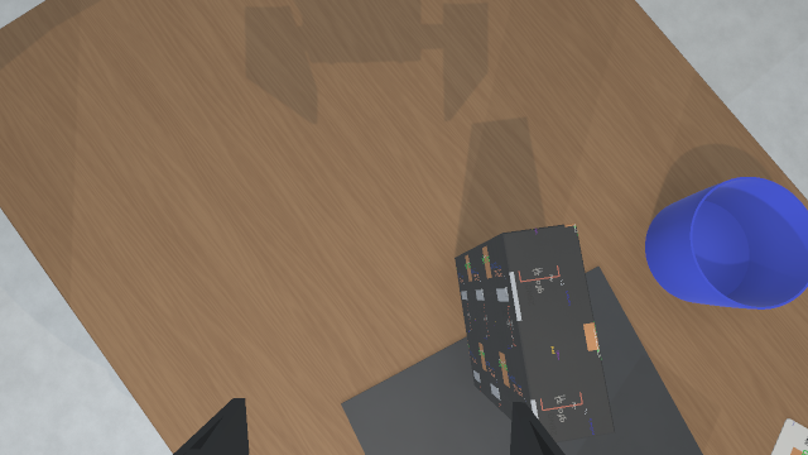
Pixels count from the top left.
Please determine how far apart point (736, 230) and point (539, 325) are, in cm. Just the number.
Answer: 30.4
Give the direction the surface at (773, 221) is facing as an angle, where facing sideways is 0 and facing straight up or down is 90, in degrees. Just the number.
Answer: 3
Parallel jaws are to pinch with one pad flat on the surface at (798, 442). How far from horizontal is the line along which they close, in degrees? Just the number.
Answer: 90
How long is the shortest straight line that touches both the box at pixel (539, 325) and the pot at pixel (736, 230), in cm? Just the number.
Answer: 12.8
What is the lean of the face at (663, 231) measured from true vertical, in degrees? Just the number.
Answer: 4
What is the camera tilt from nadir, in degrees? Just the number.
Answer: 8
